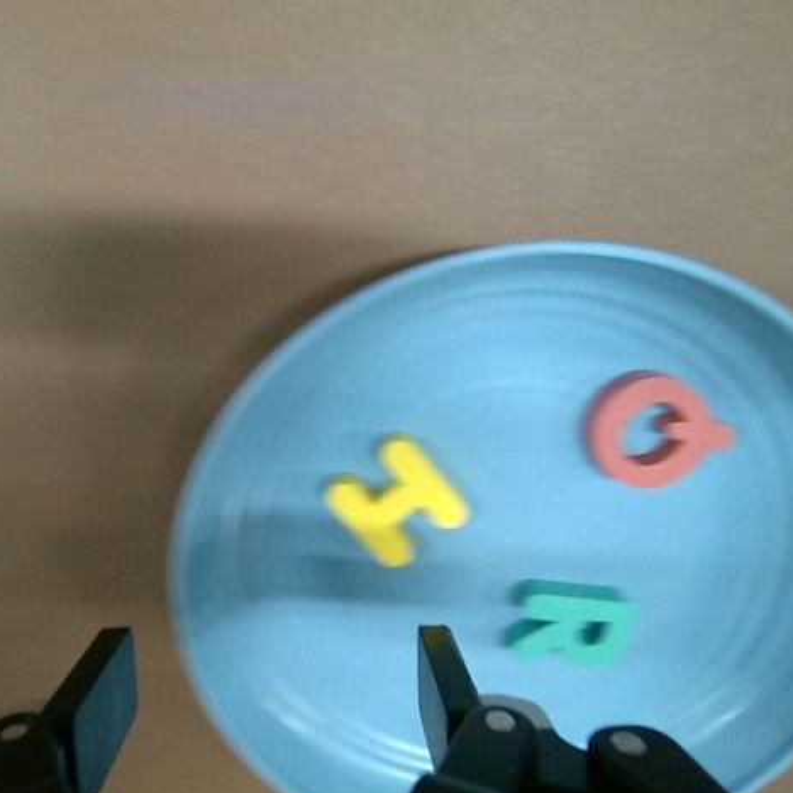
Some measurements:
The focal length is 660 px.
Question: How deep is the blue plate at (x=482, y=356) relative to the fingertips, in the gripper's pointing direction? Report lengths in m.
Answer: 0.027m

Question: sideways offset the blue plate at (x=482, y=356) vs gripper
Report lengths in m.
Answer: right 0.056m

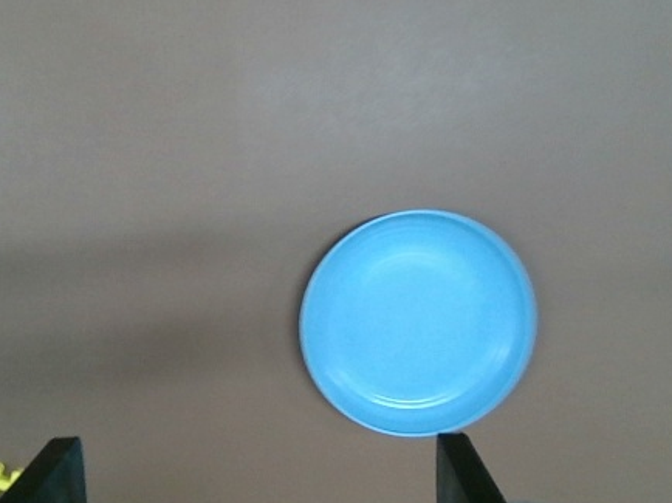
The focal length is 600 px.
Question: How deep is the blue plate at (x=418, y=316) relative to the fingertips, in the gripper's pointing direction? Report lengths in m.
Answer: 0.354m

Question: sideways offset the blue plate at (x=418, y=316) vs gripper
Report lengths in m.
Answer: right 0.117m

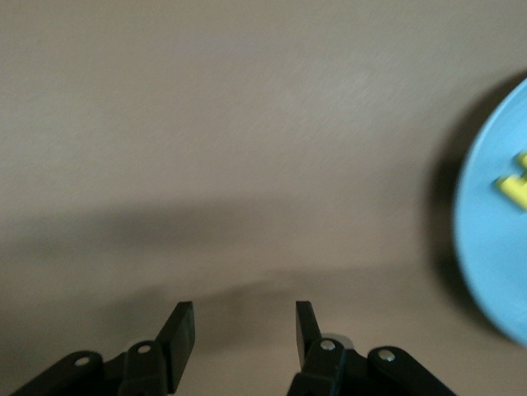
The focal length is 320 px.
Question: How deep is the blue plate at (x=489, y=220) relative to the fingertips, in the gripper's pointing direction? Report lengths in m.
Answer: 0.050m

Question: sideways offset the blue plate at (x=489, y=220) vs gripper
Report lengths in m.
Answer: right 0.161m

